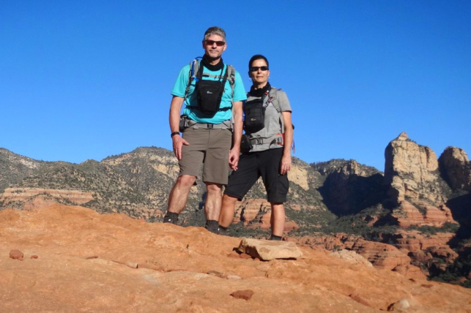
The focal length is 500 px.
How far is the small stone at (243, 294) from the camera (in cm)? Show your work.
Edges: (229, 295), (253, 294)
Actual size ≈ 19.9 cm
Size in the image = √((253 - 229)² + (295 - 294)²) = 24 px
Distance = focal length × actual size / size in the image = 500 × 19.9 / 24 = 414.6 cm
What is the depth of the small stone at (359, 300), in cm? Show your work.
Edges: (349, 294), (371, 306)
Actual size ≈ 23.0 cm
Size in the image = √((371 - 349)² + (306 - 294)²) = 25 px
Distance = focal length × actual size / size in the image = 500 × 23.0 / 25 = 460.0 cm
